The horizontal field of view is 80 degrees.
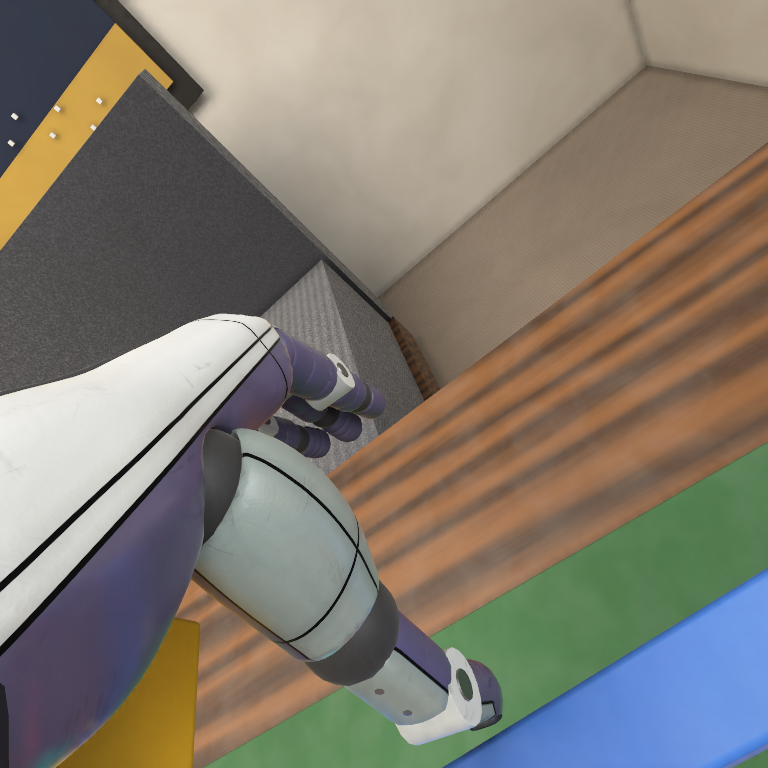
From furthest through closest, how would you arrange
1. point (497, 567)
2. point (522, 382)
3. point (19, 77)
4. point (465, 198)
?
1. point (465, 198)
2. point (19, 77)
3. point (522, 382)
4. point (497, 567)

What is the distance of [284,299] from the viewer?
1.65 metres

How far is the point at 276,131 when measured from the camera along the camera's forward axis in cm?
174.9

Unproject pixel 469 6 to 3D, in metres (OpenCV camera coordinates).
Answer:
(0.307, -1.353, 1.646)

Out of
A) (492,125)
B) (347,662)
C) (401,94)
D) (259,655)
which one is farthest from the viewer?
(492,125)

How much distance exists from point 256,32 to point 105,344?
3.898ft

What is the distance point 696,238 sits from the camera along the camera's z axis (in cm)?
49.9

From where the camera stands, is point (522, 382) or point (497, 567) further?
point (522, 382)

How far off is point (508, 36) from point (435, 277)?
932 millimetres

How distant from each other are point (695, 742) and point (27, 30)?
2050 millimetres

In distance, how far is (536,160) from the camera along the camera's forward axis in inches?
81.33

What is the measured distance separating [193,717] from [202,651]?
2.137ft

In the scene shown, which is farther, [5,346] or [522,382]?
[5,346]

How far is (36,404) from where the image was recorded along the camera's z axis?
0.203 ft

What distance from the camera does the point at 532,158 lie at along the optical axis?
6.746ft

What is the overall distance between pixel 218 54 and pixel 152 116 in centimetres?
51.3

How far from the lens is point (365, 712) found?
17.76 inches

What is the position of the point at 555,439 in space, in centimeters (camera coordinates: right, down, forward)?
(18.1, 5.8, 48.3)

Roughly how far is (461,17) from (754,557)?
1969mm

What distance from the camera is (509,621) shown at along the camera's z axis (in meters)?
0.41

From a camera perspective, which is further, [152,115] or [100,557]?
[152,115]

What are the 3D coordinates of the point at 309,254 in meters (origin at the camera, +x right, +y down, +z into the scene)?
(-0.259, -0.451, 1.598)

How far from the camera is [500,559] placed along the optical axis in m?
0.46
